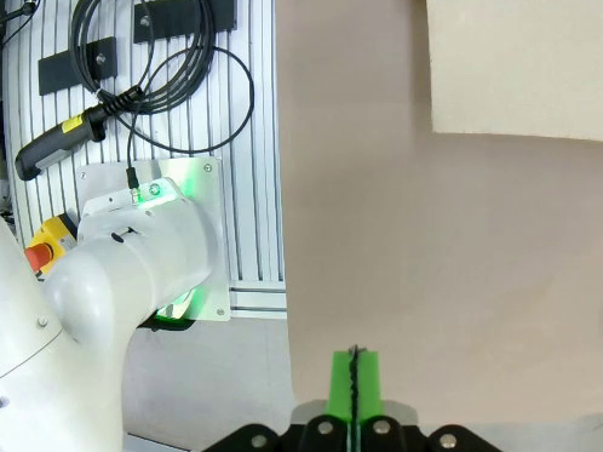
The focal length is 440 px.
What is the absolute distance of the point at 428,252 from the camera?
16.32 inches

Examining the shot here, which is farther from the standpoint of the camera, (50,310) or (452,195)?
(452,195)

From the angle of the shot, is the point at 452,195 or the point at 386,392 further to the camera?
the point at 386,392

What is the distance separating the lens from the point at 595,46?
24.9 centimetres

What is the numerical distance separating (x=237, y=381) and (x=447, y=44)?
1355mm

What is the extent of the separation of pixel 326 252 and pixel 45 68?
20.78 inches

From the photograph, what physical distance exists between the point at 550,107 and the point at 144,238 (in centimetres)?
41.4

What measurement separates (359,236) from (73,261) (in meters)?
0.282

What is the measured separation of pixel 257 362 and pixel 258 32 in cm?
110.9

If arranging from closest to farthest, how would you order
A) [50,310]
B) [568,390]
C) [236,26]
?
[50,310] → [568,390] → [236,26]

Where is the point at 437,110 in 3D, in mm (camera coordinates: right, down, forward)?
(93, -81, 282)

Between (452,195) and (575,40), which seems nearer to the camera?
(575,40)

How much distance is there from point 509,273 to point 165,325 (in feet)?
1.609

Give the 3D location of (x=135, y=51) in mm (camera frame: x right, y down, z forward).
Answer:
(-239, -250, 554)

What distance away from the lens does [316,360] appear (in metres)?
0.461

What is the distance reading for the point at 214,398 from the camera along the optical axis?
1.448m

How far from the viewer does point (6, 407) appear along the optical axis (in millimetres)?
240

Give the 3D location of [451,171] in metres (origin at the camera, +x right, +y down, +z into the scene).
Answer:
(0.141, -0.053, 0.393)

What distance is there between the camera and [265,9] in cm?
52.0

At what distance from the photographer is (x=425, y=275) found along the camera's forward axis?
42.0 centimetres

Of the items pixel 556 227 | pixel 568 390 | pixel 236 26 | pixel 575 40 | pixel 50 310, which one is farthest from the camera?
pixel 236 26

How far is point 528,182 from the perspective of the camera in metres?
0.382

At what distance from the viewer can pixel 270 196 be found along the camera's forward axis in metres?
0.581
